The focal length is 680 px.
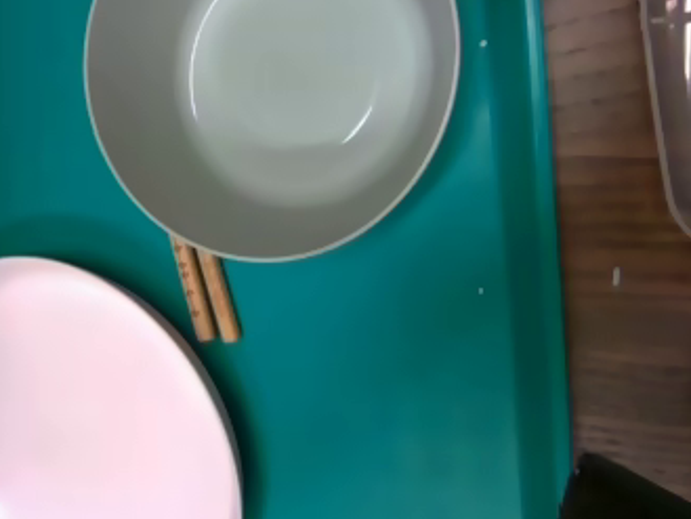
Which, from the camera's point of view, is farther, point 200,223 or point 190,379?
point 190,379

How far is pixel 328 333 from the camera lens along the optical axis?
258mm

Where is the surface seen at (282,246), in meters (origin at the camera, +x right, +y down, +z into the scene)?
(-0.021, -0.004, 0.218)

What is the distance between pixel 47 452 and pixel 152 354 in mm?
84

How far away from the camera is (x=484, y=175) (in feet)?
0.767

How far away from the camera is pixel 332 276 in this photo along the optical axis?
0.254 m

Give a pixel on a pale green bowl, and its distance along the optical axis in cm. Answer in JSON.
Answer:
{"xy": [269, 55], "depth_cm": 24.3}

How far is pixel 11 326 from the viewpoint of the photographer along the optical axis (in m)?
0.300

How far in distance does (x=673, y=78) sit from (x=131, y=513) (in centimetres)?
26.8

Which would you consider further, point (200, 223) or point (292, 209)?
point (292, 209)

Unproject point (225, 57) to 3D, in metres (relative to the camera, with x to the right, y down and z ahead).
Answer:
(-0.044, -0.074, 0.245)

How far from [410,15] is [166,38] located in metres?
0.084

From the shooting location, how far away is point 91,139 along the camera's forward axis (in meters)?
0.272

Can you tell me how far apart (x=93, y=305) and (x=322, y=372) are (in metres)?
0.103

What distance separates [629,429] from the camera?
0.782ft

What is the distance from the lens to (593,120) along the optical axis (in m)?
0.223

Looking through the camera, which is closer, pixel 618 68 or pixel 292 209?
pixel 618 68

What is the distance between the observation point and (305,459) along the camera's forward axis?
0.887 feet
